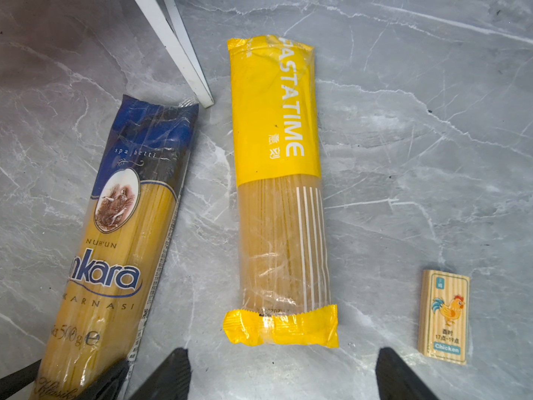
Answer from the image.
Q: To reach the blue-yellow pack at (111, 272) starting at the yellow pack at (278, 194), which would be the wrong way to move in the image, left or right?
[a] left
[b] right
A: b
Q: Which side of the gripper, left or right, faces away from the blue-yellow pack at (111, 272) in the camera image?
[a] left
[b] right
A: b
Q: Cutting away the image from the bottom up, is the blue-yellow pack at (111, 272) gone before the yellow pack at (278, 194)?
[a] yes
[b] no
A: a
